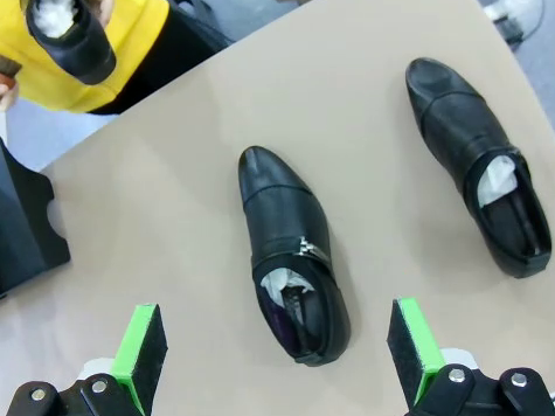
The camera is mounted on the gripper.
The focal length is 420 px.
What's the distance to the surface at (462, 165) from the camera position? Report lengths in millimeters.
387 millimeters.
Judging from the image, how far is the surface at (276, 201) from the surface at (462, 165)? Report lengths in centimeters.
20.9 centimeters.
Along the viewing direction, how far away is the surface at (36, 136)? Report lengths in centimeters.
205.0 centimeters.
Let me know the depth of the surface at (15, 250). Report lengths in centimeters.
61.6 centimeters.
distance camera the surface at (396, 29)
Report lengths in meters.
0.500 meters.
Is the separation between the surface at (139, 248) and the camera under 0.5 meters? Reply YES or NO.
NO.
